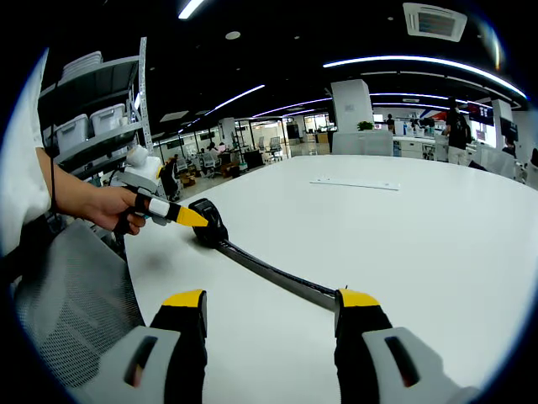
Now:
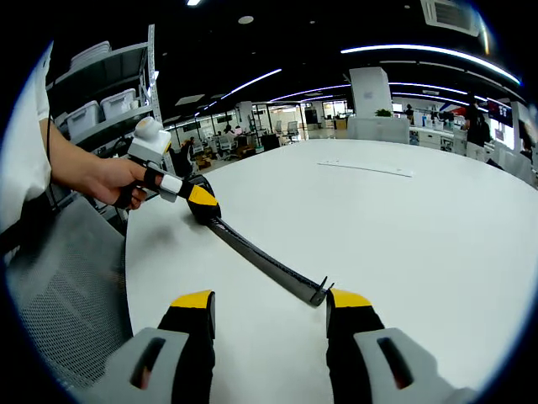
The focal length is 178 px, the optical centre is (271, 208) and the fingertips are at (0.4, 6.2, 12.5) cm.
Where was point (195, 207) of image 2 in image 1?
[198, 230]
